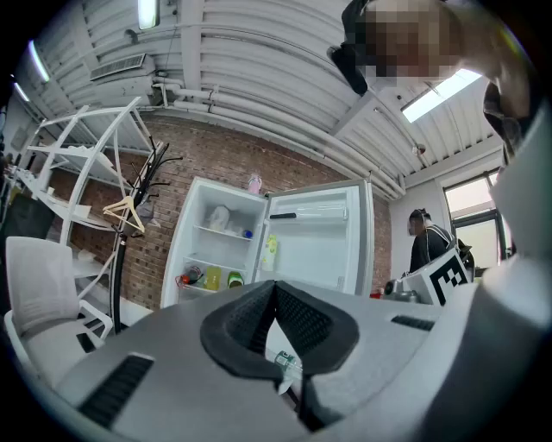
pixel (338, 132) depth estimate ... 1424 millimetres.
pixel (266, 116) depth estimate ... 1304 millimetres.
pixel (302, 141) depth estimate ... 1510 millimetres.
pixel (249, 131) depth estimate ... 1520 millimetres.
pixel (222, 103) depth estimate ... 1150 millimetres.
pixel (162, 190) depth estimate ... 1075 millimetres.
